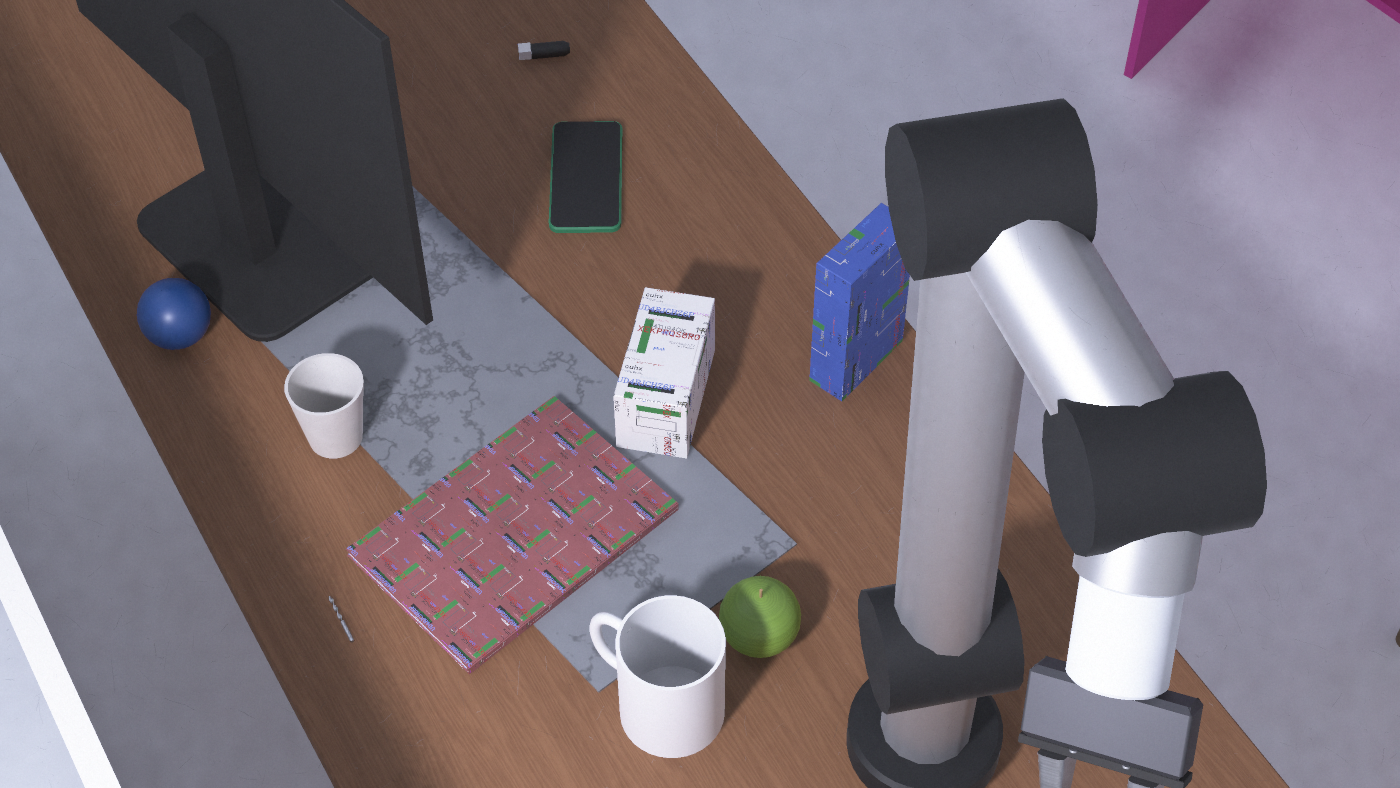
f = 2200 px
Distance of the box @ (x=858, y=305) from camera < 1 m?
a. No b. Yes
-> a.
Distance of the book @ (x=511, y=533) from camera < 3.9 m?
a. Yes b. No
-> a.
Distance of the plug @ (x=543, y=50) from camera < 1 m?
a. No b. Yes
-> a.
